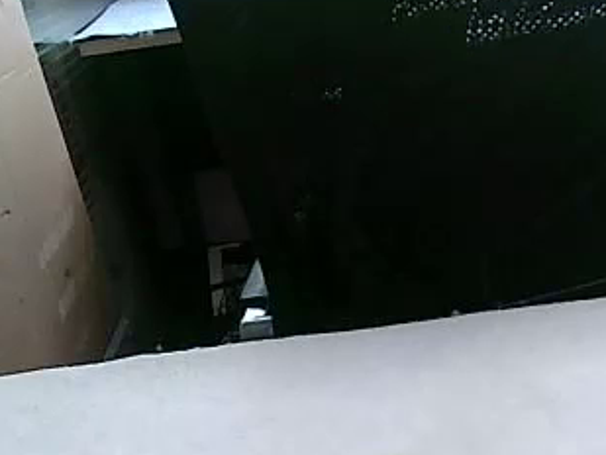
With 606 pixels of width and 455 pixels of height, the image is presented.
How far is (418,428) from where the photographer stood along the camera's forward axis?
382mm

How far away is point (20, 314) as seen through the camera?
1269mm

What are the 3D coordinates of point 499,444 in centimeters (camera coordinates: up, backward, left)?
(-9.1, -36.3, -8.3)

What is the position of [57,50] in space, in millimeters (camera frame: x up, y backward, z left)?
(300, -1588, 417)

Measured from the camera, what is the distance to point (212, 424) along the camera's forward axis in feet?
1.347

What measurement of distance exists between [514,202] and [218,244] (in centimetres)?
152.1

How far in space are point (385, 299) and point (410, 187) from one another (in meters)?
0.110

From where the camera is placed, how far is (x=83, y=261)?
1526 millimetres

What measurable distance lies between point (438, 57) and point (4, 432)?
32.4 cm

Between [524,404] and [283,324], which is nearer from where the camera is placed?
[524,404]

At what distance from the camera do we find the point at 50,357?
52.52 inches

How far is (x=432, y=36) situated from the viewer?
535 mm

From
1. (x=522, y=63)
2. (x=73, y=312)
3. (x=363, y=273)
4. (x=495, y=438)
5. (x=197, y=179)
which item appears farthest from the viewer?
(x=197, y=179)

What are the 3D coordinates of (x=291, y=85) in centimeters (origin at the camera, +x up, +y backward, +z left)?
(9.0, -57.9, 0.7)

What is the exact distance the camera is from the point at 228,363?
0.459 metres

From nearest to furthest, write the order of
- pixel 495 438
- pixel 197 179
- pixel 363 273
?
pixel 495 438, pixel 363 273, pixel 197 179

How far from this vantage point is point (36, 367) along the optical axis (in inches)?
50.60

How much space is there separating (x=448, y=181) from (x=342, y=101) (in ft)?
0.309

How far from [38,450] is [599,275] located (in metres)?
0.430

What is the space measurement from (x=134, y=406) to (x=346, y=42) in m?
0.251

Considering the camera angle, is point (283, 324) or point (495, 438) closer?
point (495, 438)

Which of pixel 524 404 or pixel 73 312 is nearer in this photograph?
pixel 524 404

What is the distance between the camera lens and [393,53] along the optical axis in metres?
0.547
